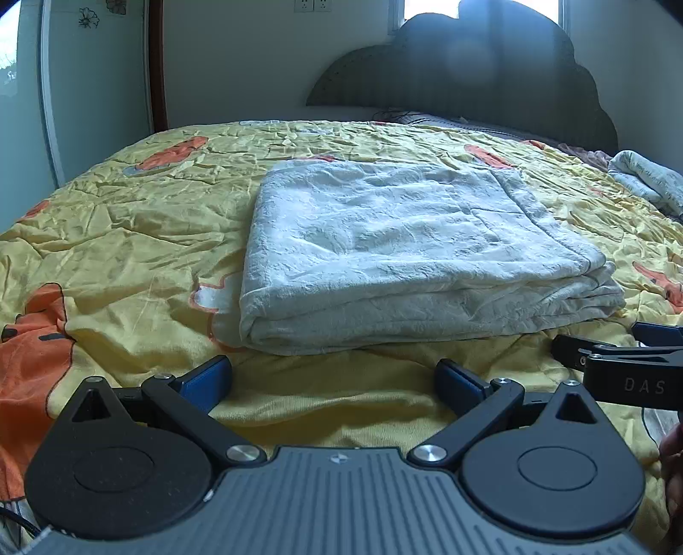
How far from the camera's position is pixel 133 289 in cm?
17.8

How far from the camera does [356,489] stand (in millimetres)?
52

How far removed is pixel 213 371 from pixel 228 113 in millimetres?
1538

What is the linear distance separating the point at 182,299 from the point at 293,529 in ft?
0.528

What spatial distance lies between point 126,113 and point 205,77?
16.40 inches

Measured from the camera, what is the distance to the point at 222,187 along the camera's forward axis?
32.5 centimetres

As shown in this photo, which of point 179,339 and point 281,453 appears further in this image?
point 179,339

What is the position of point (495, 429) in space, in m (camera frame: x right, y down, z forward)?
(0.044, 0.039, 0.075)

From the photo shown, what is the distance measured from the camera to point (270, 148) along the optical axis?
47.7 centimetres

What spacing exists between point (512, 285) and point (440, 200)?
128mm

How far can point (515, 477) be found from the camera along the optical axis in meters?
0.049

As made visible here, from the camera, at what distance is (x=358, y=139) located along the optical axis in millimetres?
559

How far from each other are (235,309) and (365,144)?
0.462m

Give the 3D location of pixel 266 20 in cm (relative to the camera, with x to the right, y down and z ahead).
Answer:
(-32.5, -121.8, 103.6)

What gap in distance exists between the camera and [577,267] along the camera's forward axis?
184 mm

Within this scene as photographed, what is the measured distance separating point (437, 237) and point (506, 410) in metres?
0.154

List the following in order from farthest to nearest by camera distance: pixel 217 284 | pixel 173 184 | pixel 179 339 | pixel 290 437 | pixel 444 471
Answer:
1. pixel 173 184
2. pixel 217 284
3. pixel 179 339
4. pixel 290 437
5. pixel 444 471

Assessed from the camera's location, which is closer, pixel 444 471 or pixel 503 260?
pixel 444 471

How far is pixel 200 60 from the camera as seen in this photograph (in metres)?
1.109

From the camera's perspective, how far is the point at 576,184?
489 mm

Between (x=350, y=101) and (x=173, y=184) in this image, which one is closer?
(x=173, y=184)

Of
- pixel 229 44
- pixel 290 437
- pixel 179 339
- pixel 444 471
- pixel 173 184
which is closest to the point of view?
pixel 444 471

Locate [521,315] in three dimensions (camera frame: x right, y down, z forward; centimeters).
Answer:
(10.5, 1.5, 16.2)
